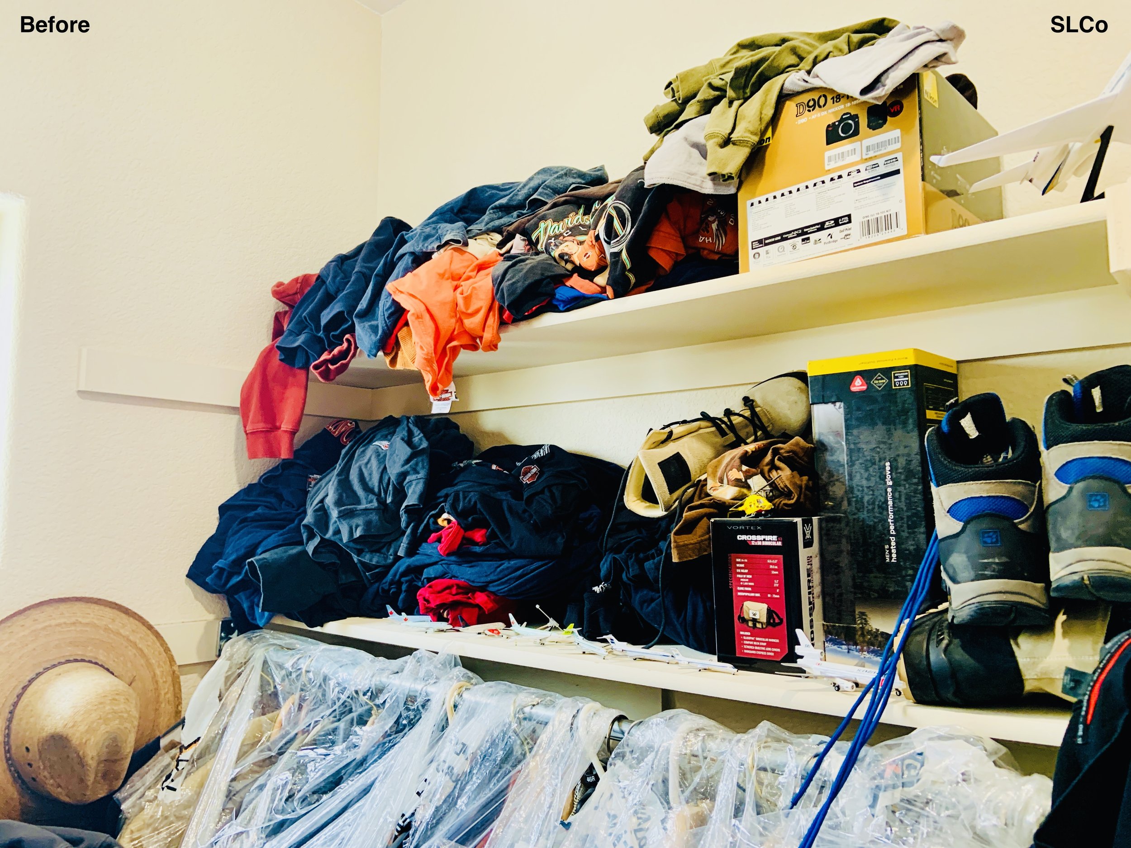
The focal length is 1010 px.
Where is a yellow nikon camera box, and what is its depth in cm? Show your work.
Position in the image: (861, 172)
Endpoints: (738, 210), (996, 134)
Apparent span = √((996 − 738)² + (210 − 134)²) = 269 px
Actual span ≈ 29.8 cm
Distance = focal length × actual span ÷ apparent span = 1010 × 29.8 ÷ 269 = 111.9 cm
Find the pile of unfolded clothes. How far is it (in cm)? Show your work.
Position in the image: (568, 227)
Endpoints: (240, 408), (952, 24)
Apparent span = √((952 − 240)² + (408 − 24)²) = 809 px
Actual span ≈ 108.4 cm
Distance = focal length × actual span ÷ apparent span = 1010 × 108.4 ÷ 809 = 135.3 cm
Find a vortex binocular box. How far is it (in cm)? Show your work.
Position in the image: (767, 587)
Endpoints: (756, 670), (777, 518)
Apparent span = √((777 − 756)² + (670 − 518)²) = 153 px
Actual span ≈ 16.8 cm
Distance = focal length × actual span ÷ apparent span = 1010 × 16.8 ÷ 153 = 110.9 cm
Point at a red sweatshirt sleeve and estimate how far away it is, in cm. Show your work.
Position in the image: (276, 387)
Endpoints: (265, 457), (294, 278)
Apparent span = √((294 − 265)² + (457 − 278)²) = 181 px
Actual span ≈ 31.2 cm
Distance = focal length × actual span ÷ apparent span = 1010 × 31.2 ÷ 181 = 174.1 cm
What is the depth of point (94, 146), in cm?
165.5
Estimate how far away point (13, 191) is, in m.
1.551
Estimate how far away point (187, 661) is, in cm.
169.2
